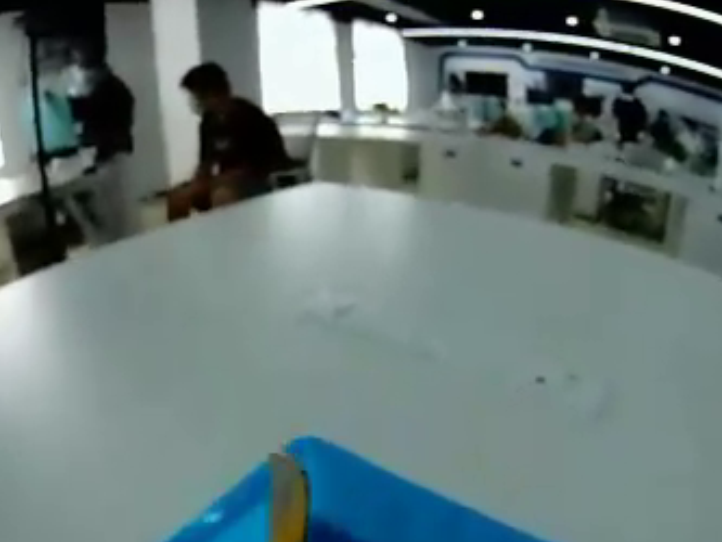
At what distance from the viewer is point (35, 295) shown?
1.622ft

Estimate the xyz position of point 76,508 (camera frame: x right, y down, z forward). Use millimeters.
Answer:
(-163, 135, 202)

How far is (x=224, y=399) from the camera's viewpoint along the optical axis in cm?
31.4

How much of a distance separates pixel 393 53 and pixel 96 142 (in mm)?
4483

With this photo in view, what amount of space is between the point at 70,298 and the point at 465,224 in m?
0.621

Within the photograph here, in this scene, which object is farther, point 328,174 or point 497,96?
point 497,96

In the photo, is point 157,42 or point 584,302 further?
point 157,42

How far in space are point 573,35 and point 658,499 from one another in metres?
5.802

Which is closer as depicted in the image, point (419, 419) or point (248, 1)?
point (419, 419)

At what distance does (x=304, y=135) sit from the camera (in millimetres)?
2619

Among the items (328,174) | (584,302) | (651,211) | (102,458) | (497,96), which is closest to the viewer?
(102,458)

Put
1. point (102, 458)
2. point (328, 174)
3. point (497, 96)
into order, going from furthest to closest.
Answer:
point (497, 96) > point (328, 174) > point (102, 458)

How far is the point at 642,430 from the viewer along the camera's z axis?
11.38 inches

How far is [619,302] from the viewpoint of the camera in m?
0.506

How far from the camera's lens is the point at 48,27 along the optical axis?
132.4cm

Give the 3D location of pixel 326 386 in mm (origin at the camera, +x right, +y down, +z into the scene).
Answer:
(-25, 86, 333)

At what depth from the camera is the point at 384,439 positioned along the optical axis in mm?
281

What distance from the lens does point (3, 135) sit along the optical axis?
9.704ft

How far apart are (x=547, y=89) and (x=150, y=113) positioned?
4.263m

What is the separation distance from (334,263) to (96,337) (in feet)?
0.987

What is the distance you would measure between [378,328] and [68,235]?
2.030 meters

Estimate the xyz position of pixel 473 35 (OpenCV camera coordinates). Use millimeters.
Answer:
(1539, -3057, 5271)

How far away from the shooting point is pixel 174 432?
276 millimetres
